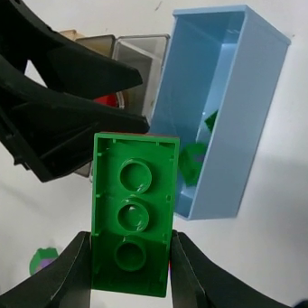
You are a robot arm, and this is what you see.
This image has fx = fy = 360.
(1) Check whether the width of the long dark green brick at pixel 134,206 is under 1.6 inches.
Solution: Yes.
